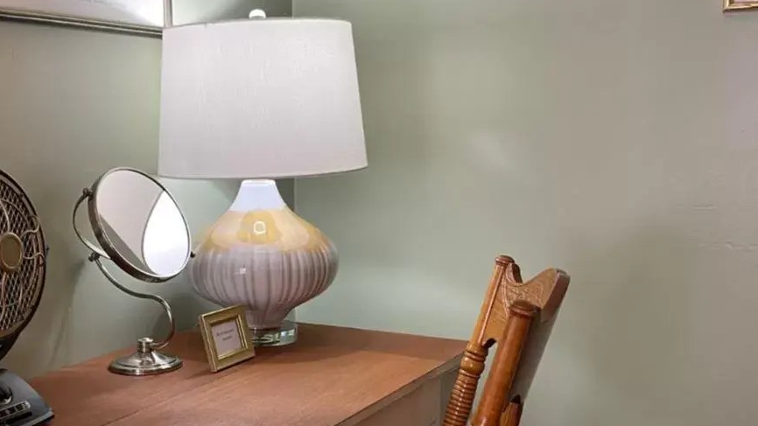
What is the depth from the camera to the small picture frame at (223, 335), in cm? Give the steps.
Edges: (218, 309), (233, 366)
Physical size across the line of sight ≈ 9.4 cm
Apparent size = √((233 − 218)² + (366 − 309)²) = 59 px
Focal length ≈ 960 px
Distance = focal length × physical size ÷ apparent size = 960 × 9.4 ÷ 59 = 152.9 cm
